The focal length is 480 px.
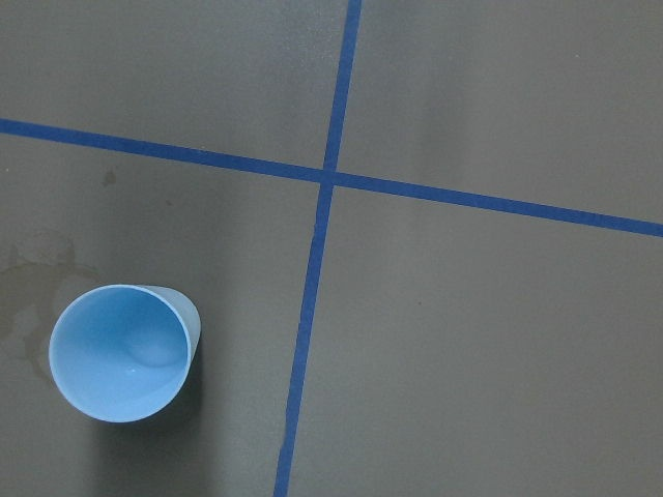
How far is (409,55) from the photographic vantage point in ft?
1.19

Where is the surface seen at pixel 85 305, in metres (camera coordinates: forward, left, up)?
(0.280, 0.144, -0.035)

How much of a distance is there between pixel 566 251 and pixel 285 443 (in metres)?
0.26

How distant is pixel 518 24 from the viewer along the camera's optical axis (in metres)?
0.37

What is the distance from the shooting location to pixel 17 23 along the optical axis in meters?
0.34

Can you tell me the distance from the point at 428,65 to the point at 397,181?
0.09m

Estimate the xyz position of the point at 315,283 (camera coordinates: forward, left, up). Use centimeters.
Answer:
(36.0, 1.2, -2.7)

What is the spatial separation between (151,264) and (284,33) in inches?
7.74

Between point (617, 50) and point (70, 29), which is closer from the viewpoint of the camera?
point (70, 29)

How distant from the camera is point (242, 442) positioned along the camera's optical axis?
0.36 m

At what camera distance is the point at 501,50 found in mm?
369

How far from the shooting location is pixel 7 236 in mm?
340

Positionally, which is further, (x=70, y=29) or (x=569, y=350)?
(x=569, y=350)

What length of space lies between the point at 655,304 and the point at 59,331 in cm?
43.1

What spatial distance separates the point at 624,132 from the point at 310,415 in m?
0.33

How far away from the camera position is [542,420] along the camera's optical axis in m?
0.38

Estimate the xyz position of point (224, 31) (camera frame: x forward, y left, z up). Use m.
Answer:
(0.350, 0.079, 0.158)

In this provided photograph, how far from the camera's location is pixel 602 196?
1.242 feet

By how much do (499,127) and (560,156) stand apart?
5.4 centimetres

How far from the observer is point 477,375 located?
0.37 m

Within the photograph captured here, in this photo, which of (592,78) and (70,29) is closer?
(70,29)
